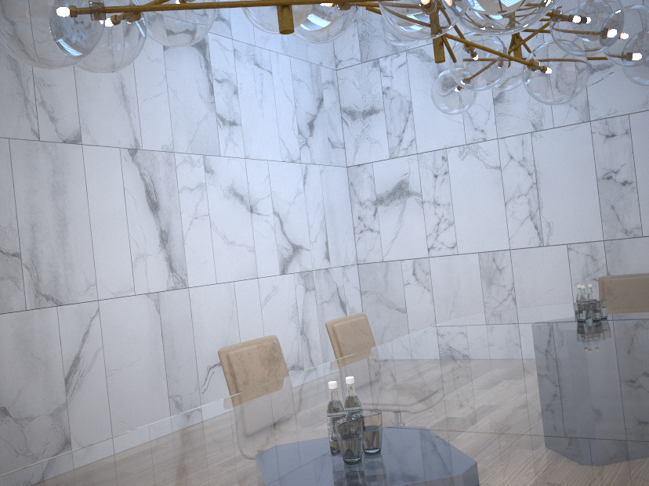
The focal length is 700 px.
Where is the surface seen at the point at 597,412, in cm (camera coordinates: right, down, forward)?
(86, 53, 217)

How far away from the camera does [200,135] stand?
669 centimetres

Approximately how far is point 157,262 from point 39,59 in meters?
4.46

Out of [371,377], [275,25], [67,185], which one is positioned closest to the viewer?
[275,25]

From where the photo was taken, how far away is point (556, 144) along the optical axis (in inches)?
292

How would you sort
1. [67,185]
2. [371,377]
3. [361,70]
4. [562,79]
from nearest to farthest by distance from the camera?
[562,79] < [371,377] < [67,185] < [361,70]

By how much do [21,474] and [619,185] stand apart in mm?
6433

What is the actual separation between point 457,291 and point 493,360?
4.89m

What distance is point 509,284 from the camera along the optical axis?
25.5 ft

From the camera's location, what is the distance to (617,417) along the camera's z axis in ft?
6.85

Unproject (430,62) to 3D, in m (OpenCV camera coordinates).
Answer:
(1.25, -2.13, 8.17)

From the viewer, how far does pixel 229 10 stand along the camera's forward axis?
7.25 meters

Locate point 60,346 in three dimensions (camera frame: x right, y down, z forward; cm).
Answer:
(-198, 78, 522)

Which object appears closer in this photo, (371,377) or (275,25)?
(275,25)

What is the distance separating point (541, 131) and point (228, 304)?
12.5 feet

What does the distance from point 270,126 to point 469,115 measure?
227 cm

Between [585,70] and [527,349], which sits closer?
[585,70]

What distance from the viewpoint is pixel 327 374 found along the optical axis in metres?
3.39

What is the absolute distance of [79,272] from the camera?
17.8 ft

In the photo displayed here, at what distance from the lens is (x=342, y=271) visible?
8.54 metres

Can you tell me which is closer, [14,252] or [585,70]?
[585,70]

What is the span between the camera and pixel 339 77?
8.87m

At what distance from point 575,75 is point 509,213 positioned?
16.0ft
